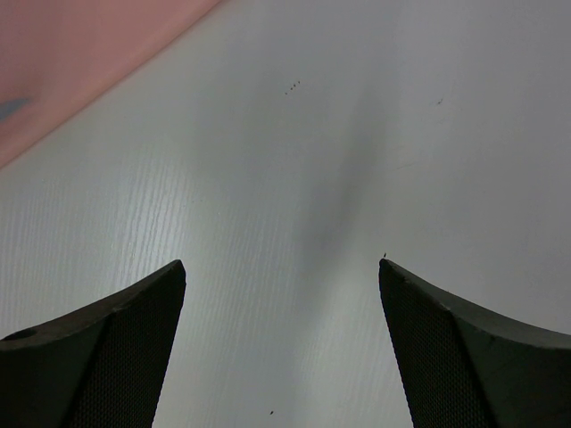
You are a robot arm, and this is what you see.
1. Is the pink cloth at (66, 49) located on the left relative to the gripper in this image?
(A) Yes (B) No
A
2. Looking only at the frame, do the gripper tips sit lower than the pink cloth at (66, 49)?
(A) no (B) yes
B
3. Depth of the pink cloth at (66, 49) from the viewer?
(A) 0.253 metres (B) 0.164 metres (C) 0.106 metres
A
